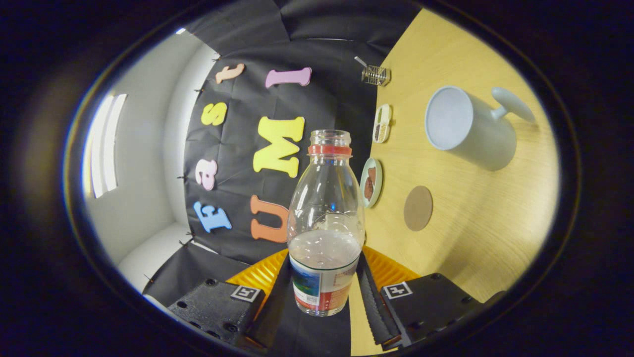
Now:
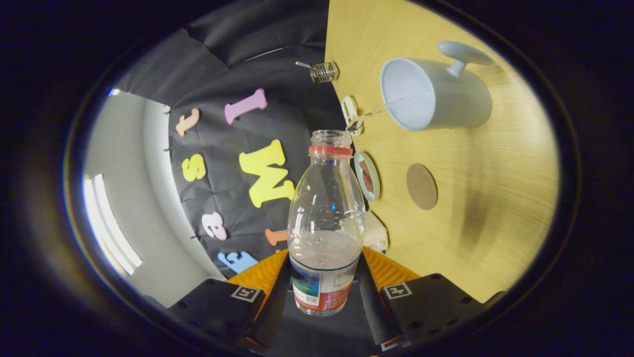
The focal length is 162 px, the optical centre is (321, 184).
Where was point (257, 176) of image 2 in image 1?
[269, 143]
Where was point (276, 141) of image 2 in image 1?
[301, 118]
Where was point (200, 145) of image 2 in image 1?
[230, 96]
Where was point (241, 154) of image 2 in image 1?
[264, 118]
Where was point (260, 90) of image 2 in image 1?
[309, 69]
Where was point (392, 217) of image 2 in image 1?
[376, 228]
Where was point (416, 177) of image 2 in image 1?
[417, 198]
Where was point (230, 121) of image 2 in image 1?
[267, 85]
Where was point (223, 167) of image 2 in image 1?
[241, 123]
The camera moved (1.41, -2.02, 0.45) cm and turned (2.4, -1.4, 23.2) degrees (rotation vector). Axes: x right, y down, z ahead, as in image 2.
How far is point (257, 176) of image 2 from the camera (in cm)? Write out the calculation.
In image 1: (269, 143)
Lens distortion: too large to triangulate
Depth ≈ 88.5 cm
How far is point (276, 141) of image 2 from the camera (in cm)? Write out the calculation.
In image 1: (301, 118)
Lens distortion: too large to triangulate
Depth ≈ 81.6 cm
